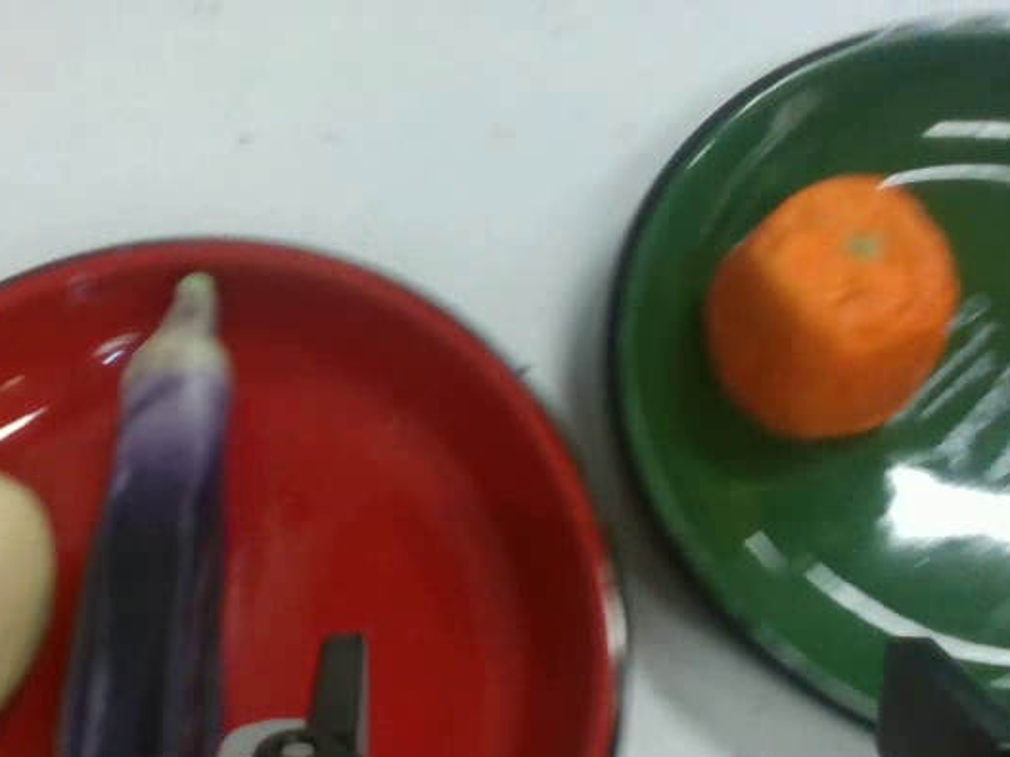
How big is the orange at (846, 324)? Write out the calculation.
True size ≈ 6.1 cm
Opposite edges: (755, 227), (913, 394)
Size in the image = √((913 − 755)² + (394 − 227)²) = 230 px
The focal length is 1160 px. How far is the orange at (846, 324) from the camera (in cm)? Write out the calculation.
Distance from the camera = focal length × true size / size in the image = 1160 × 6.1 / 230 = 30.8 cm
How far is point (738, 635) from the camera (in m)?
0.297
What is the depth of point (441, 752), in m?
0.306
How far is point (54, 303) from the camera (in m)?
0.334
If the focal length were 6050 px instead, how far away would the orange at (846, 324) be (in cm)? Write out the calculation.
Distance from the camera = focal length × true size / size in the image = 6050 × 6.1 / 230 = 160.5 cm
